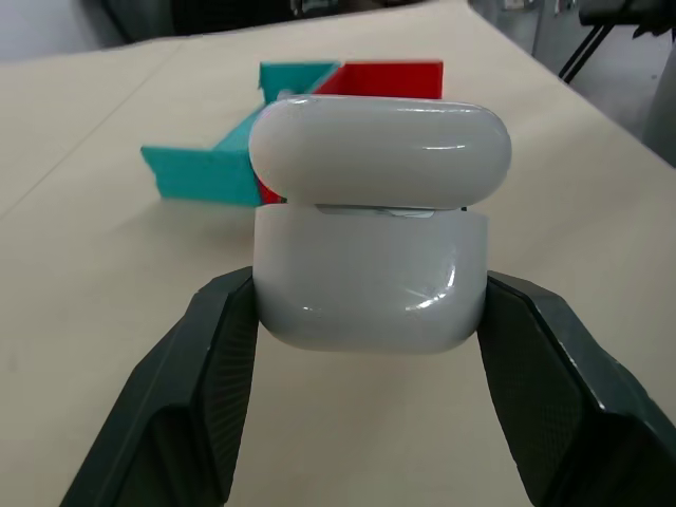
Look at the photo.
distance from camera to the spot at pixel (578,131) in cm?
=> approx. 31.0 cm
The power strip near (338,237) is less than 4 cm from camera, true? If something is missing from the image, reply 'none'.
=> none
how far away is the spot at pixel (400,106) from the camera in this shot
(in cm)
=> approx. 8.1 cm
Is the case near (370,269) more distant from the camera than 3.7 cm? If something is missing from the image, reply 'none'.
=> yes
